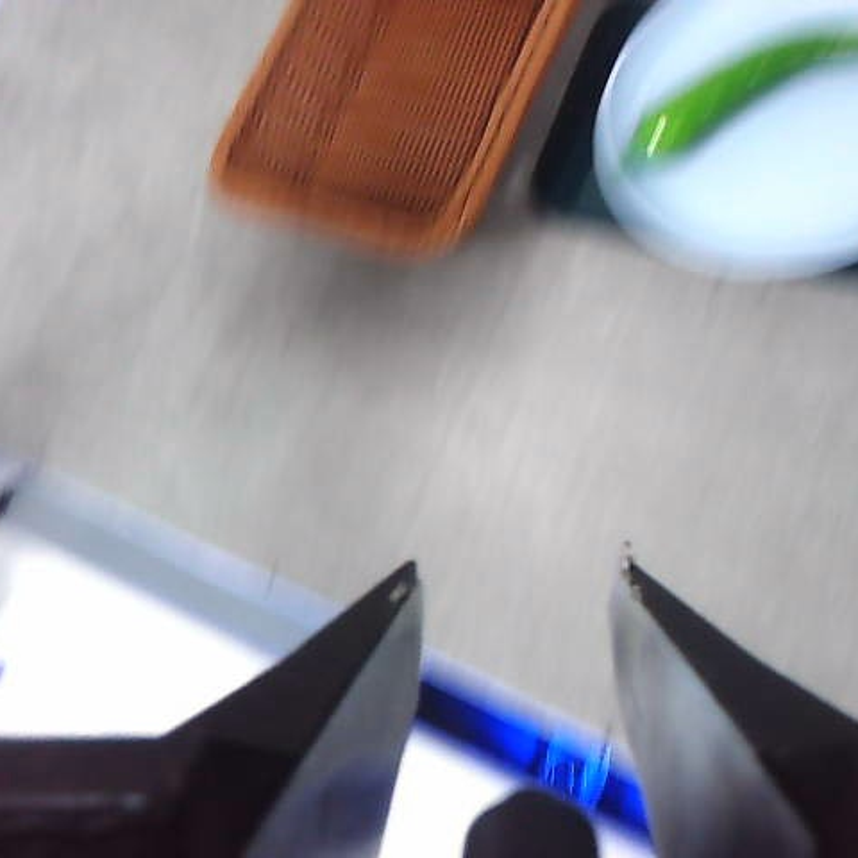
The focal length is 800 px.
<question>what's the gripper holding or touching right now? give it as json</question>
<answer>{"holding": null, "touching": null}</answer>
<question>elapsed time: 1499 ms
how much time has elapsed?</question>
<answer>1499 ms</answer>
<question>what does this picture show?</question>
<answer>a blurry view past an open gripper of a grey surface with a brown basket, a pale dish with something green in it, and a white thing with a blue strip along its edge.</answer>
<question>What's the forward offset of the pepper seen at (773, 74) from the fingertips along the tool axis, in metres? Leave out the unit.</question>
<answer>0.362</answer>
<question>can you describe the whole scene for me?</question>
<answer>a pair of open gripper jaws is over a grey surface, with a brown woven basket at the top and a pale round dish with a long green item in it at the top right. there's a bright white area with a grey and blue edge at the lower left and bottom. the picture is pretty blurry.</answer>
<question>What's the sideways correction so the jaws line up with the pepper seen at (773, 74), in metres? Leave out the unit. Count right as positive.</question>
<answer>+0.134</answer>
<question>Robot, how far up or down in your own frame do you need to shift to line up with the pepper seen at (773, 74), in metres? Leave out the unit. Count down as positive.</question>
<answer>-0.091</answer>
